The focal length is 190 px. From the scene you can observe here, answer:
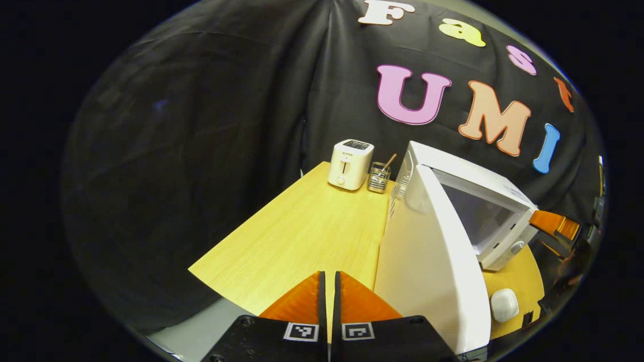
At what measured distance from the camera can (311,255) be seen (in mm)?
386

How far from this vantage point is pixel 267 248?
0.383m

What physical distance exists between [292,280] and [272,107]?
2.403ft

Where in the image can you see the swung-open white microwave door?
(432, 260)

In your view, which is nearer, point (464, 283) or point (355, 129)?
point (464, 283)

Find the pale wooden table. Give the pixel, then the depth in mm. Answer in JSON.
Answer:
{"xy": [308, 231], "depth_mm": 464}

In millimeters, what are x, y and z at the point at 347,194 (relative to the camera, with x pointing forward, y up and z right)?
(685, -57, 96)

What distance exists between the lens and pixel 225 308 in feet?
2.415

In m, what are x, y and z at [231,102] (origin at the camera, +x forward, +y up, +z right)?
(0.511, 0.300, -0.301)

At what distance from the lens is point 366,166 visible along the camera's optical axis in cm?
71.0

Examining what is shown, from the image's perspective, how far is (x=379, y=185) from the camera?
739 millimetres

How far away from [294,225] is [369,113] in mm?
681

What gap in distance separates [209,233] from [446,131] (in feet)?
3.590

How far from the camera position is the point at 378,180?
0.733m

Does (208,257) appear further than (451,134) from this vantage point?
No

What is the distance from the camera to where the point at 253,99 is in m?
0.582

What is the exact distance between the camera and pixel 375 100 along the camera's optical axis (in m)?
0.779

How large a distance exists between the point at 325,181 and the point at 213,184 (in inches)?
17.14

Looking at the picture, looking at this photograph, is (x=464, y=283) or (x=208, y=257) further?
(x=208, y=257)
